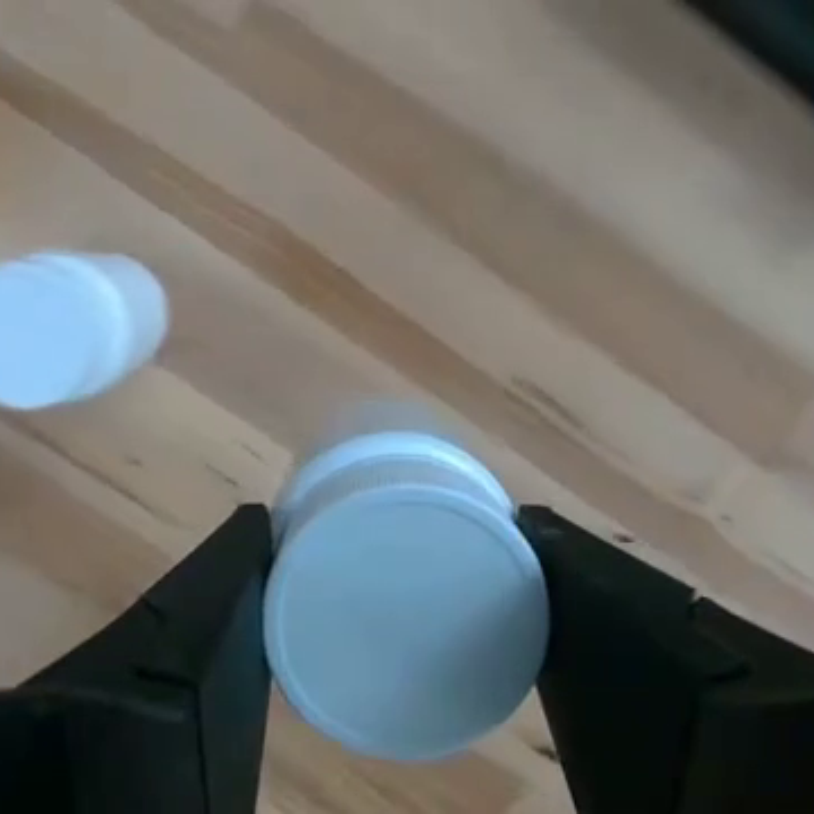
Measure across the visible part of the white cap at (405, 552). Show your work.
Physical span ≈ 4.3 cm
Opposite edges: (405, 430), (405, 760)
Apparent span = 760 - 430 = 330 px
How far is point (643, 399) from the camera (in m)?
0.25
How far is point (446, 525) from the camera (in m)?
0.09
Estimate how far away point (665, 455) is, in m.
0.25
